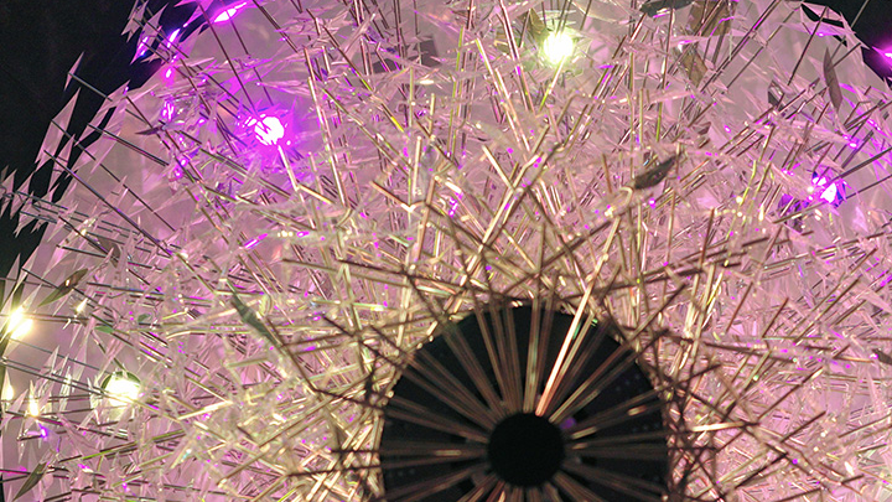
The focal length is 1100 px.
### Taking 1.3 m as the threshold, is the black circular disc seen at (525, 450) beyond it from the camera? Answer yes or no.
yes

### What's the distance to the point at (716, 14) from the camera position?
2.87 m

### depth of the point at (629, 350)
2.31 m

